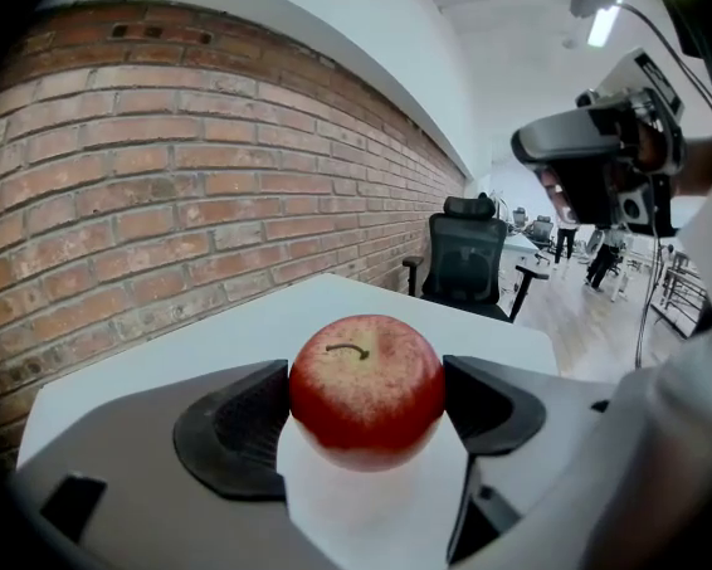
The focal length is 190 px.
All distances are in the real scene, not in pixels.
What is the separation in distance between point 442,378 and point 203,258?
441 millimetres

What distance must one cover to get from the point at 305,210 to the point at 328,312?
0.29 metres

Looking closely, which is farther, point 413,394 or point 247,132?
point 247,132

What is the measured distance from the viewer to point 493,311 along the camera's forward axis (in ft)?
2.98

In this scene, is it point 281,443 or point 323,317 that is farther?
point 323,317

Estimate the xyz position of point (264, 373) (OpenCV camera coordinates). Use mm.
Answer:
(-35, 34, 66)

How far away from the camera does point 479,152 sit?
2050 mm

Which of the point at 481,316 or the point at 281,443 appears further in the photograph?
the point at 481,316

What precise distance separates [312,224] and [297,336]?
333 mm

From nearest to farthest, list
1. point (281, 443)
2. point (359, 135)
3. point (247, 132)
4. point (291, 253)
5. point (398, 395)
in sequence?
point (398, 395)
point (281, 443)
point (247, 132)
point (291, 253)
point (359, 135)

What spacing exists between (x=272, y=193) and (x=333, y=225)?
0.22 m

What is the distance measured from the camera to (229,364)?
0.830 ft

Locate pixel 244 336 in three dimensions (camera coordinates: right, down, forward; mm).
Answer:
(-202, 95, 316)

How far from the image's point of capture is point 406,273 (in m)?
1.12

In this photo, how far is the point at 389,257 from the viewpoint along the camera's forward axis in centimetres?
90.7

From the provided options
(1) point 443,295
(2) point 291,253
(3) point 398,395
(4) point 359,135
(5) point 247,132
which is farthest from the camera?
(1) point 443,295

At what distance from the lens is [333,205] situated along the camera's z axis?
565mm

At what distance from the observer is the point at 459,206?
1114 mm

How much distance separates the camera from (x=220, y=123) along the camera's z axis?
266 mm

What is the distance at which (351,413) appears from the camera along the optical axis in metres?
0.06

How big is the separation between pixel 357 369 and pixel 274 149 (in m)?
0.51

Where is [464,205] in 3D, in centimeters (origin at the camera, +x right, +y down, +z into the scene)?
(73.4, -53.5, 110.3)
